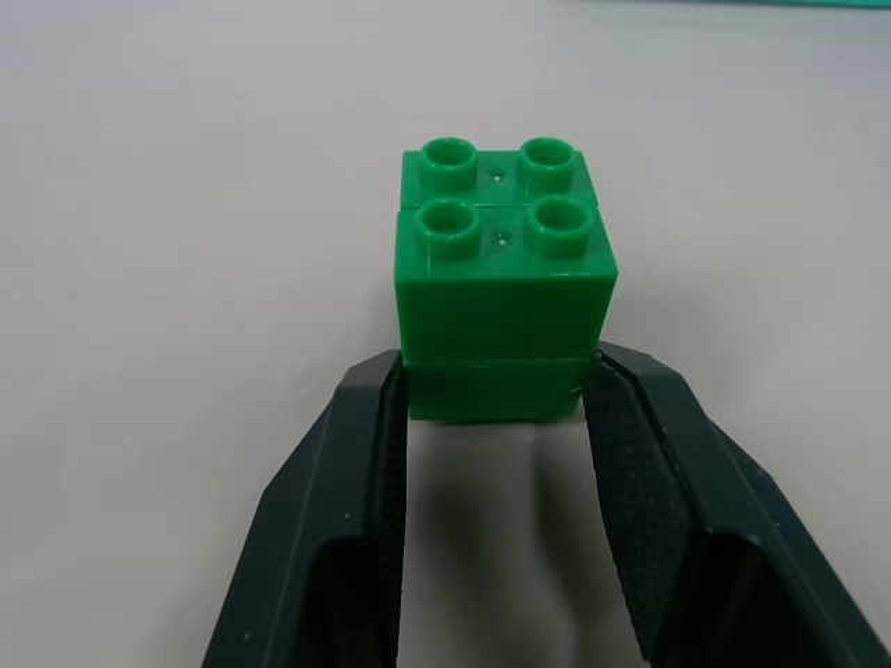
The true width of the green cube @ <500, 285> is 3.2 centimeters.
The span of the green cube @ <500, 285> along its longest direction is 5.1 centimeters.
The distance from the camera to the green cube @ <500, 285> comes out to 8.0 centimeters.
